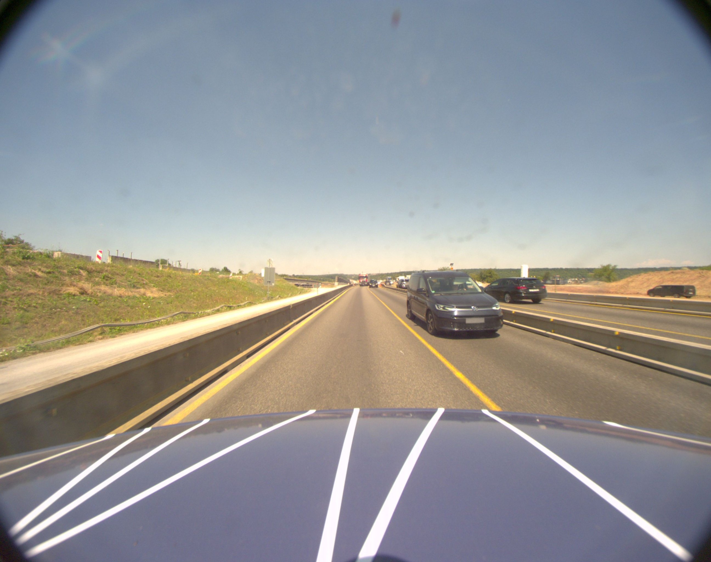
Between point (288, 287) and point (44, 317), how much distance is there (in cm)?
3757

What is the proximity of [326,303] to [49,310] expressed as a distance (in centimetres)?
1269

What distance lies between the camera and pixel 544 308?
12172 millimetres

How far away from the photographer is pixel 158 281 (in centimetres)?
1951

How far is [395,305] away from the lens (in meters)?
15.8

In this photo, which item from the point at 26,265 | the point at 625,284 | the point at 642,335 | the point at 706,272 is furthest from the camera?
the point at 625,284

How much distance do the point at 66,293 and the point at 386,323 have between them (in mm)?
15320

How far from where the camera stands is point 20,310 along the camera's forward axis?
9660 millimetres

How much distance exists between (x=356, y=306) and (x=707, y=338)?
13221 millimetres

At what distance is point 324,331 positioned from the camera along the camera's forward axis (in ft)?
27.7

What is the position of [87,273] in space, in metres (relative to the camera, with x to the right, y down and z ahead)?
(-16.12, -0.63, 14.92)

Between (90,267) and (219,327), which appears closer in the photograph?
(219,327)

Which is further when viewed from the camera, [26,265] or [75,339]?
[26,265]

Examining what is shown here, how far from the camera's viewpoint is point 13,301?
10.0 metres

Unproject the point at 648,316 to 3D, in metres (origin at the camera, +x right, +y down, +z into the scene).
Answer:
(10.90, 1.22, 9.32)

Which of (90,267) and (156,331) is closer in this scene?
(156,331)

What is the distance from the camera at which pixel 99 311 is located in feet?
38.9

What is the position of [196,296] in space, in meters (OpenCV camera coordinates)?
(-13.03, 1.01, 20.26)

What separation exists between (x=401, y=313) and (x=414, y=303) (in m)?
3.17

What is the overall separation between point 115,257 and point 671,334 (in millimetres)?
29923

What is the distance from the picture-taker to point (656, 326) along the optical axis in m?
7.49

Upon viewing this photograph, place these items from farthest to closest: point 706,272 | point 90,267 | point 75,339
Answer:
point 706,272 > point 90,267 > point 75,339

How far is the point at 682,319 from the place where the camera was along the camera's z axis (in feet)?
28.2
